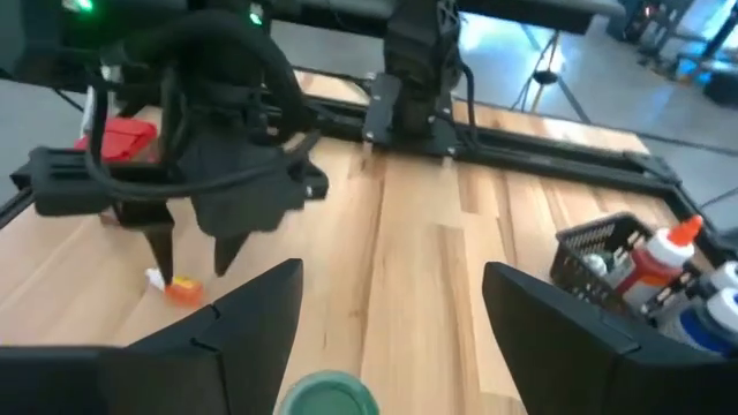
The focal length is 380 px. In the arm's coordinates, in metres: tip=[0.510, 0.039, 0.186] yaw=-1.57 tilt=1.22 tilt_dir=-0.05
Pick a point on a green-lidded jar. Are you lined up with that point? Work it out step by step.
Green-lidded jar: at (329, 392)
Where the gripper would land, going straight down: (363, 397)
Error right in the picture ≈ -0.015 m
Error up in the picture ≈ 0.002 m
Picture right, in the arm's axes = (cos(yaw), sin(yaw)) = (cos(-1.57), sin(-1.57)) = (0.001, -1.000)
Picture up, in the arm's axes = (-sin(yaw), cos(yaw)) = (1.000, 0.001)
Move = error right · picture right + error up · picture up = -0.015 · (0.001, -1.000) + 0.002 · (1.000, 0.001) = (0.002, 0.015) m
Goal = tip + move = (0.510, 0.039) + (0.002, 0.015) = (0.512, 0.054) m
Length of the move = √(0.002² + 0.015²) = 0.015 m
Lined up (within 0.02 m)? 0.015 < 0.02, so yes
